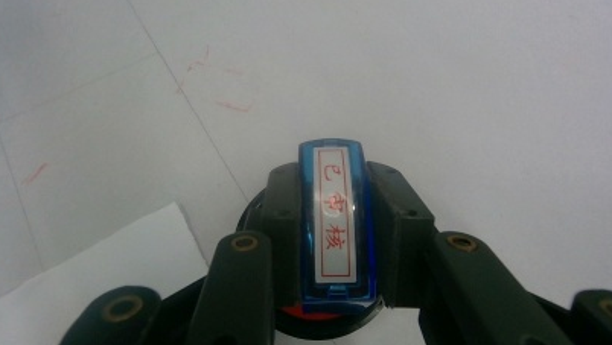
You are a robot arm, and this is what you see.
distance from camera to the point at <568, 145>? roughly 17.3cm
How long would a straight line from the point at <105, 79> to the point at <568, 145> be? roughly 25.1cm
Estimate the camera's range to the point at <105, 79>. roughly 18.1cm
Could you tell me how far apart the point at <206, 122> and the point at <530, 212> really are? roughly 16.6cm
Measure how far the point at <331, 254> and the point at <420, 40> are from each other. roughly 16.3cm
